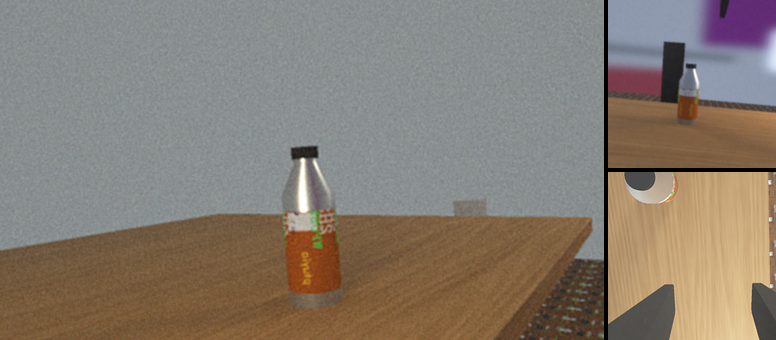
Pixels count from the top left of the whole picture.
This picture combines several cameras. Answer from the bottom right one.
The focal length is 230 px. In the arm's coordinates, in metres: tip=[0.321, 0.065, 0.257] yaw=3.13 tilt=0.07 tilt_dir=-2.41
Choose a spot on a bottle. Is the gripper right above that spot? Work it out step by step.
Bottle: at (658, 188)
Where the gripper would land: (702, 228)
Offset right in the picture ≈ -0.053 m
Offset up in the picture ≈ 0.064 m
Picture right, in the arm's axes = (cos(yaw), sin(yaw)) = (cos(3.13), sin(3.13)) = (-1.000, 0.012)
Picture up, in the arm's axes = (-sin(yaw), cos(yaw)) = (-0.012, -1.000)
Move = offset right × picture right + offset up × picture up = -0.053 × (-1.000, 0.012) + 0.064 × (-0.012, -1.000) = (0.052, -0.065) m
Target = tip + move = (0.321, 0.065) + (0.052, -0.065) = (0.373, 0.000) m
Length of the move = √(0.052² + (-0.065)²) = 0.083 m
Lined up (within 0.02 m)? 0.083 ≥ 0.02, so no
